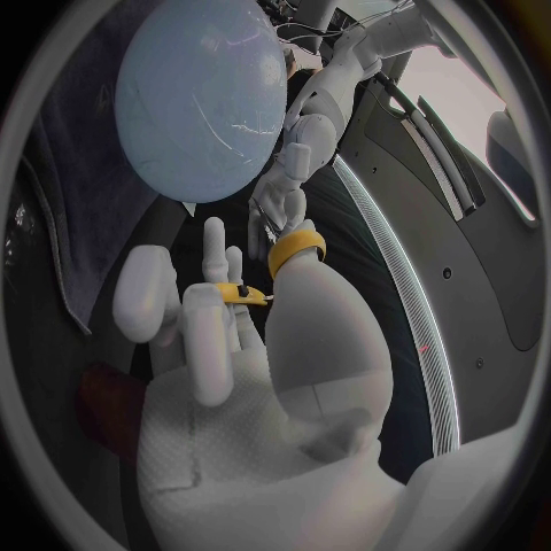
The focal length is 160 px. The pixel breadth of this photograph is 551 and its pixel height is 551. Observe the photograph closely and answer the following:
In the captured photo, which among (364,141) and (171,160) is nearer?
(171,160)

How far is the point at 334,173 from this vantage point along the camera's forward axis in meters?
2.10

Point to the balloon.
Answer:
(201,96)

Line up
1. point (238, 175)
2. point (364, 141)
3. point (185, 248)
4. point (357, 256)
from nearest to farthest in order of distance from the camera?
point (238, 175), point (185, 248), point (357, 256), point (364, 141)

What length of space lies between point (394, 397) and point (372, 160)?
81.68 inches

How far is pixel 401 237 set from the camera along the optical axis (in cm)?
120.8

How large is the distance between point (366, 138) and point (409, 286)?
5.530 ft

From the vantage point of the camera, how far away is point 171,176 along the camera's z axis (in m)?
0.10

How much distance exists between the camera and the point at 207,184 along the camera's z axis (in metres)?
0.12

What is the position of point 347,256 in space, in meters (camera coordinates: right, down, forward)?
(0.606, -0.119, 1.146)

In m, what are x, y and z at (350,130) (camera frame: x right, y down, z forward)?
(1.278, -1.869, 1.885)

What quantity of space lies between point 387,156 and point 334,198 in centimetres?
81.4

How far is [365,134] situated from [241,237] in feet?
7.18

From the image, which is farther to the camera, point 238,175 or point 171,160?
point 238,175

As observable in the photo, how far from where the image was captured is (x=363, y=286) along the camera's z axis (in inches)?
41.41

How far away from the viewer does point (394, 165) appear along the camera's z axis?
123.6 cm

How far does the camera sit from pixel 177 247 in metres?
0.69

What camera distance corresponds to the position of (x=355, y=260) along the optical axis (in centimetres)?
116.9
